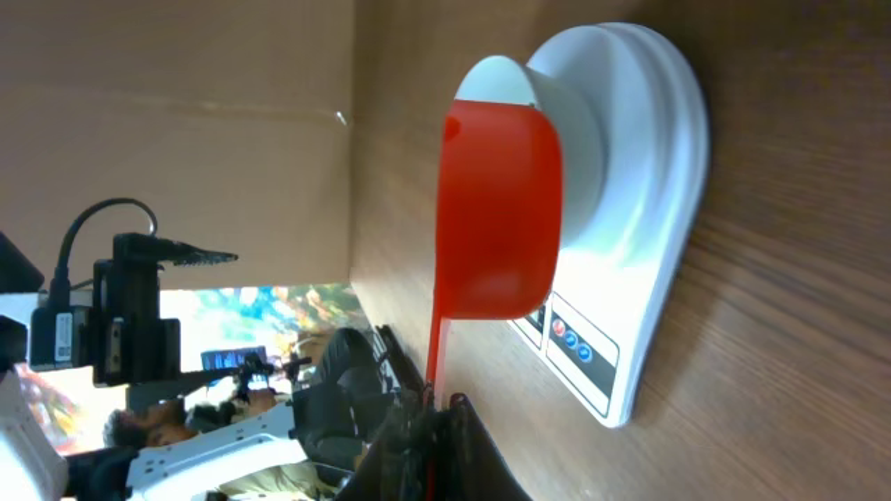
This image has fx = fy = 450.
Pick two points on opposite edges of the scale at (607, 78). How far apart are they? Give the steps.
Actual span ≈ 19.0 cm
Edges: (564, 32), (643, 362)
Span in the image = sqrt((643 - 564)^2 + (362 - 32)^2) = 339 px
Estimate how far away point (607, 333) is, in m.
0.26
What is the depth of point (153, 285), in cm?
38.2
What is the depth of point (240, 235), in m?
1.01
